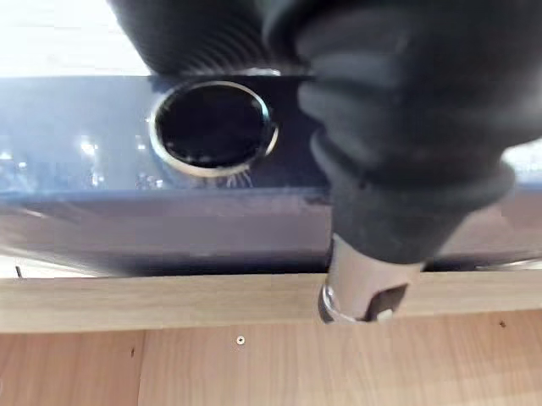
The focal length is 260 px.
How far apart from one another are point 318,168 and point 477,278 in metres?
0.091

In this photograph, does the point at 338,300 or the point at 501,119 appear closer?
the point at 501,119

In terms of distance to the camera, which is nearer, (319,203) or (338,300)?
(319,203)

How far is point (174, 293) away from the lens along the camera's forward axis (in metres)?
0.095

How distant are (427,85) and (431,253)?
40 millimetres

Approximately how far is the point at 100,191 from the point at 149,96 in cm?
2.8

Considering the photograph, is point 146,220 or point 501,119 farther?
point 146,220

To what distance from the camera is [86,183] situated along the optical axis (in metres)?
0.061

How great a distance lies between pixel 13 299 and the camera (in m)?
0.092

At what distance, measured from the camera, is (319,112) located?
6.2 centimetres

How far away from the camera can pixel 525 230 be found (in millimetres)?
81

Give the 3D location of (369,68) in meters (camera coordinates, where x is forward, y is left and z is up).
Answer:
(0.052, -0.018, 0.029)

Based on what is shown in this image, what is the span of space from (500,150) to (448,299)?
0.257 ft

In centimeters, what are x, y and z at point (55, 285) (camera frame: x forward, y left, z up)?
(10.0, 8.8, -3.0)

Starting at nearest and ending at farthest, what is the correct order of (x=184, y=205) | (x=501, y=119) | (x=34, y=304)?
(x=501, y=119) < (x=184, y=205) < (x=34, y=304)

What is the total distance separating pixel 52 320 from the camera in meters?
0.095

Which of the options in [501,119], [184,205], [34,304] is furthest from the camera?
[34,304]

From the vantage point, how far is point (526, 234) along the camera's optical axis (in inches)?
3.66

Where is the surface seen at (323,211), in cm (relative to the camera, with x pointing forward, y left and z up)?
(6.6, -1.1, 0.0)

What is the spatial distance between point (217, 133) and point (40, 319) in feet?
0.319

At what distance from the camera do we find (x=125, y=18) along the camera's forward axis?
0.166 ft

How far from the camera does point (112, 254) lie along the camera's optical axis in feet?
0.303
